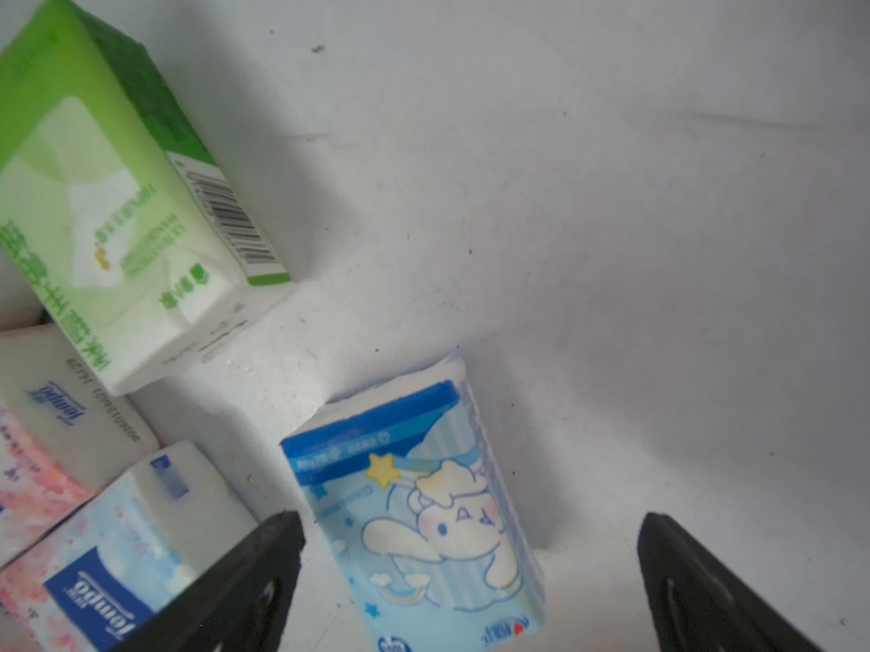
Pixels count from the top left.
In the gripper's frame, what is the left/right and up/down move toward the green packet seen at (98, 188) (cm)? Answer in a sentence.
The sideways and vertical offset from the gripper's axis to the green packet seen at (98, 188) is 8.7 centimeters to the left and 7.7 centimeters up.
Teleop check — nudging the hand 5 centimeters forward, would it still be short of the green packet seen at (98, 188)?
No
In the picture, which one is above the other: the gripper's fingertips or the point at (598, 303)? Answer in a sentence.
The point at (598, 303) appears above the gripper's fingertips in the picture.
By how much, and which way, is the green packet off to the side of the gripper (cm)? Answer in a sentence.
The lateral offset of the green packet from the gripper fingertips is 8.7 centimeters to the left.
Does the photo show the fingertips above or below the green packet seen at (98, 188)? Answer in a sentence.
In the photo, the fingertips are below the green packet seen at (98, 188).
